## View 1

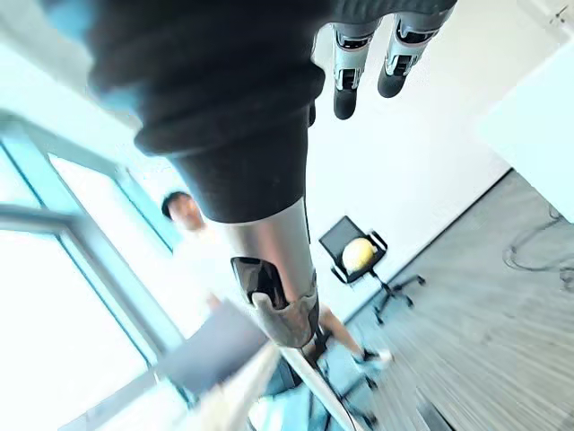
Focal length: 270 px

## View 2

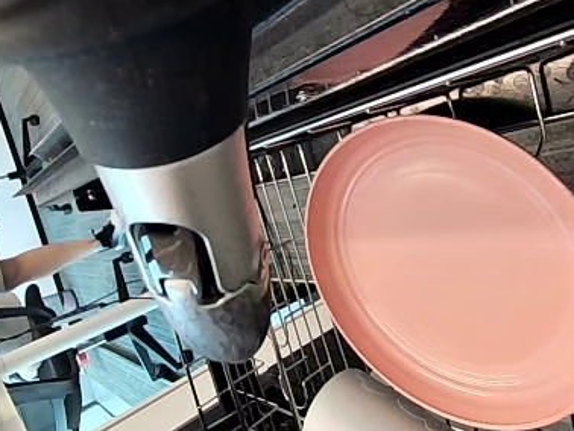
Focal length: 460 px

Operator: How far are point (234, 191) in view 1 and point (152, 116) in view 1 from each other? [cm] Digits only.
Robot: 3.2
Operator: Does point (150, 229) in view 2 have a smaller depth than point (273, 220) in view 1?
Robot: Yes
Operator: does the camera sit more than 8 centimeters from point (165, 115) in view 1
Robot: No
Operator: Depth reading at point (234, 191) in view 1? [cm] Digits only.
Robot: 7.6
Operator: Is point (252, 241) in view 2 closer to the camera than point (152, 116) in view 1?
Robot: No
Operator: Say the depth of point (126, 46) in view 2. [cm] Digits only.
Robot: 4.4
